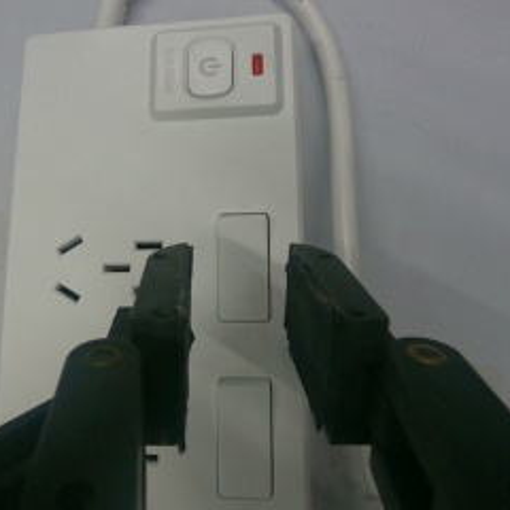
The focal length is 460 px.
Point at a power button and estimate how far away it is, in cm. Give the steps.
Location: (211, 52)
Edge pixels: (188, 68), (232, 68)
Span in pixels = 232 - 188 = 44 px
Physical span ~ 1.3 cm
Distance = focal length * physical span / span in pixels = 460 * 1.3 / 44 = 13.6 cm
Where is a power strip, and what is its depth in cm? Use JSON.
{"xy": [158, 164], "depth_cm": 13.4}
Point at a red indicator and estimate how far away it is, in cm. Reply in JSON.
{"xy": [258, 56], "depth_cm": 13.3}
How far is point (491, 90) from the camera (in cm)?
14.6
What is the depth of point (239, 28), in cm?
13.6
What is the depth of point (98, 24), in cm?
16.2
